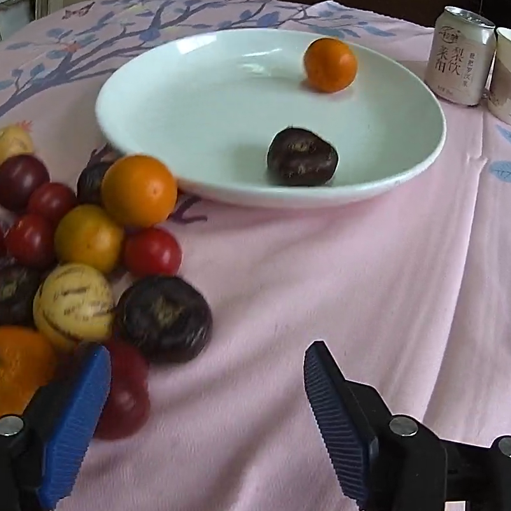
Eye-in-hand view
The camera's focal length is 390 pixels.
Q: Do you know how wide the big orange @ (140, 188) is? Report lengths in centimeters. Roughly is fine.
A: The estimated width of the big orange @ (140, 188) is 4 centimeters.
Q: Give me the range from the camera to the small orange @ (331, 64). Report lengths in centimeters. Roughly is fine.
A: The estimated depth of the small orange @ (331, 64) from the camera is 29 centimeters.
Q: distance camera the big orange @ (140, 188)
Report lengths in centimeters. Roughly is fine.
A: The estimated depth of the big orange @ (140, 188) from the camera is 17 centimeters.
Q: Tell me the distance from the viewpoint to the dark purple fruit @ (300, 159). Report lengths in centimeters. Roughly is fine.
A: In camera coordinates, the dark purple fruit @ (300, 159) has a depth of 21 centimeters.
Q: Tell me the distance from the camera to the can @ (462, 53). Report lengths in centimeters. Roughly is fine.
A: From where the picture was taken, the can @ (462, 53) is about 27 centimeters away.
